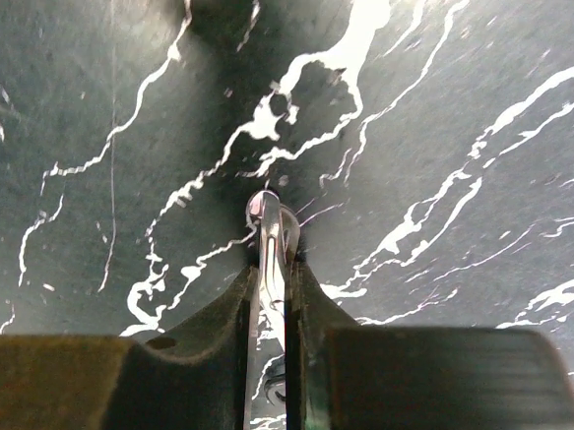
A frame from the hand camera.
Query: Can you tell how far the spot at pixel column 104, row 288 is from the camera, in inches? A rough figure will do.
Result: The spot at pixel column 104, row 288 sits about 6 in away.
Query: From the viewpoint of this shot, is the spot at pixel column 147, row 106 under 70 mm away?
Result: No.
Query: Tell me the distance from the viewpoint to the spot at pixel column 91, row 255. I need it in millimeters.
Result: Roughly 143 mm from the viewpoint.
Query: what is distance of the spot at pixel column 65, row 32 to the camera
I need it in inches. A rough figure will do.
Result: Roughly 4 in.
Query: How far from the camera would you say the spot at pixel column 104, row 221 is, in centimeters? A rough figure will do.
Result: It's about 13 cm away.
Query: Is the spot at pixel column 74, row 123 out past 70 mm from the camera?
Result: Yes.
